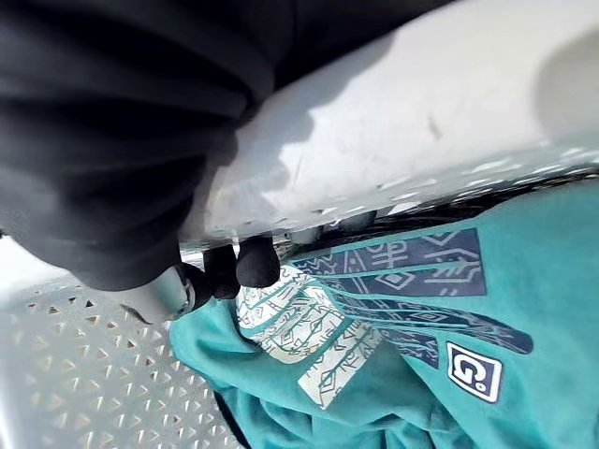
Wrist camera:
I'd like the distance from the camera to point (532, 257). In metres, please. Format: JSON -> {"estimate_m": 0.090}
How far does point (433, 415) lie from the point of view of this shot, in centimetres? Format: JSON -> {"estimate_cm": 15.4}
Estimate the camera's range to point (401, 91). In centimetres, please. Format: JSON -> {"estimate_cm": 5.1}
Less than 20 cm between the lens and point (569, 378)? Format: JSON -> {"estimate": true}
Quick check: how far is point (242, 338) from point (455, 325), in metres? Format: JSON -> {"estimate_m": 0.121}
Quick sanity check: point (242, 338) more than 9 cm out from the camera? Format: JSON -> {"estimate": true}
